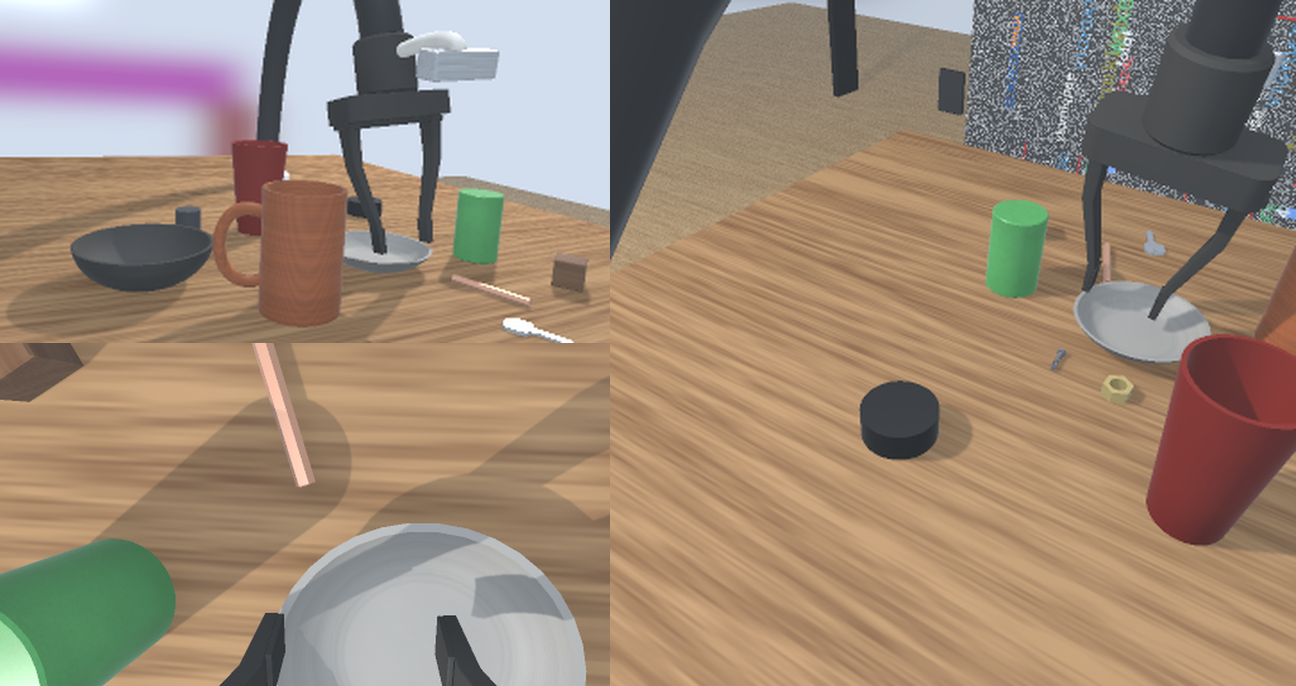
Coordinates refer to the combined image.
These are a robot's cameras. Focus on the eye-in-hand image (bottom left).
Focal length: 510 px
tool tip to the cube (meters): 0.15
